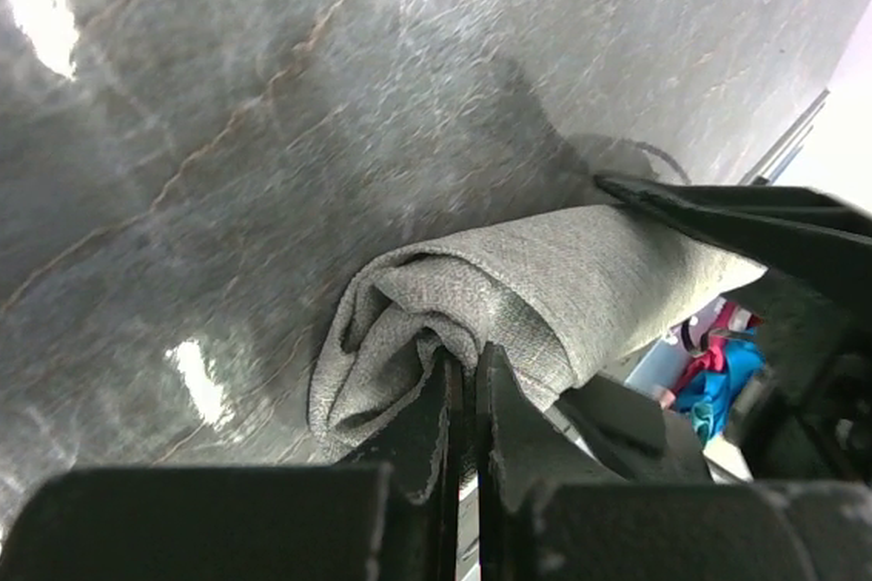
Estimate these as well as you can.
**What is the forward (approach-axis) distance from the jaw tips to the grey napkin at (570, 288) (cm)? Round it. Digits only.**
2

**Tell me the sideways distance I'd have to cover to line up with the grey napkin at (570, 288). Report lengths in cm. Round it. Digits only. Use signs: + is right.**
3

